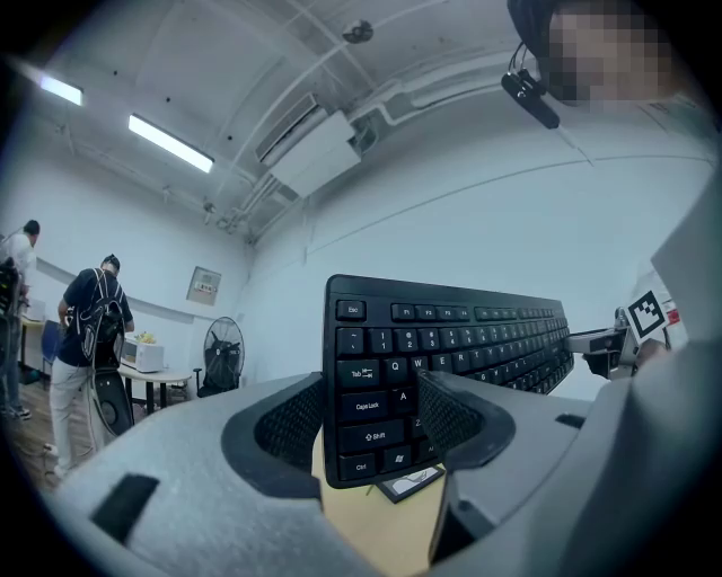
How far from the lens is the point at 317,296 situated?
4.797 feet

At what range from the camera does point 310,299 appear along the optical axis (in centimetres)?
150.7

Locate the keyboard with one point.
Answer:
(475,333)

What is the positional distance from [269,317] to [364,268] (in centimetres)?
139.9

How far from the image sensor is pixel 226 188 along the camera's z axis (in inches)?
72.22

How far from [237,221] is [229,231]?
32.5 centimetres

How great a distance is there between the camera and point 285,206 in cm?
228.7

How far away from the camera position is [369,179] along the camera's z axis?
62.09 inches

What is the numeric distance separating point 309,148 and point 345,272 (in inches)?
48.36

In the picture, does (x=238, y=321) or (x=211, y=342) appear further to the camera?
(x=238, y=321)

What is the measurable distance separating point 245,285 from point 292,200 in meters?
1.692

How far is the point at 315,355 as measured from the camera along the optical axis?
4.211 feet

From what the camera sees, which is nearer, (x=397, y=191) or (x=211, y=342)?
(x=397, y=191)

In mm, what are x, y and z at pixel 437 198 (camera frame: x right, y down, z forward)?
(499, -638, 1076)

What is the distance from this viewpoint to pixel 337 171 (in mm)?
1542

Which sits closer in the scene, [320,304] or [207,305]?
[320,304]

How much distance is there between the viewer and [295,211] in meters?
2.250

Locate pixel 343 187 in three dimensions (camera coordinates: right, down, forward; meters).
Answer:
(-0.264, -1.175, 1.798)
